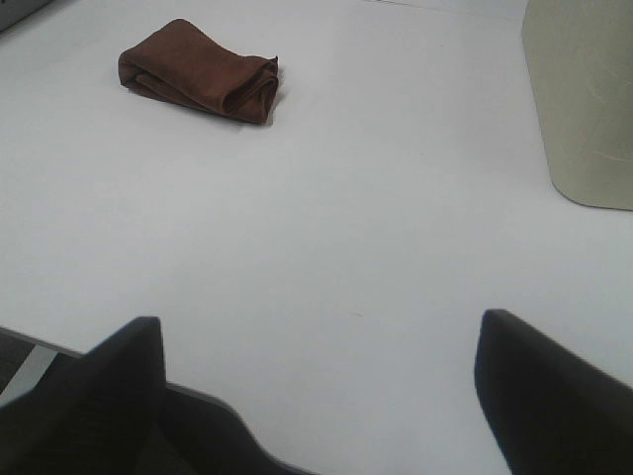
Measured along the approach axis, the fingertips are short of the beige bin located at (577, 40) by 34.2 cm.
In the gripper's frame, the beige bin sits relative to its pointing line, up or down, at 6.4 cm up.
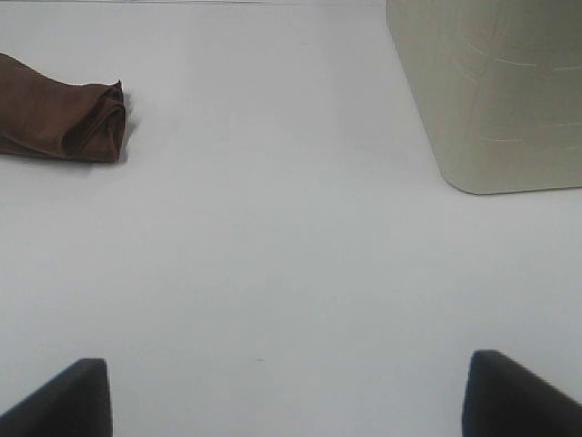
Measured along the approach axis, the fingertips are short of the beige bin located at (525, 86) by 28.3 cm.
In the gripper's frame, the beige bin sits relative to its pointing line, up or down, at 4.0 cm up.
